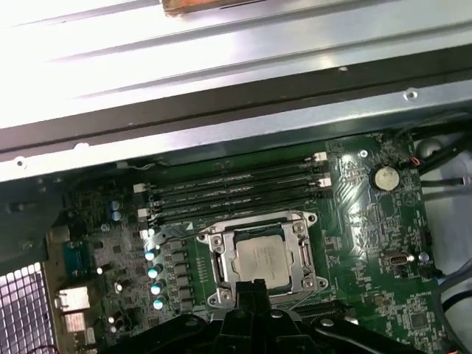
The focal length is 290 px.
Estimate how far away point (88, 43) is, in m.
0.276
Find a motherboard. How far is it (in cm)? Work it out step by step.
Location: (321, 219)
Endpoints: (67, 242), (431, 243)
Apparent size = sqrt((431 - 67)^2 + (243 - 242)^2) = 364 px
Real size ≈ 30.4 cm
Depth = focal length * real size / apparent size = 290 * 30.4 / 364 = 24.2 cm
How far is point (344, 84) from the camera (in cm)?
9.7
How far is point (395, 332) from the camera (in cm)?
24.4
